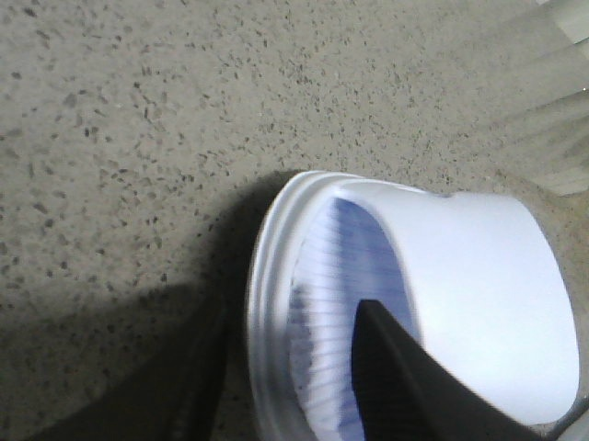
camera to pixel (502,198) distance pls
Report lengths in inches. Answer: 7.6 inches.
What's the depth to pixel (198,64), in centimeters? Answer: 15.6 centimeters.
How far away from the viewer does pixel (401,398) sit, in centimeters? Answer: 7.9 centimeters.
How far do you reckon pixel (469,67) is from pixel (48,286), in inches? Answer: 12.3 inches.
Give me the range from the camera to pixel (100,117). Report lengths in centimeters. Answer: 12.7 centimeters.
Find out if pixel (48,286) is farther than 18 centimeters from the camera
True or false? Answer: False.
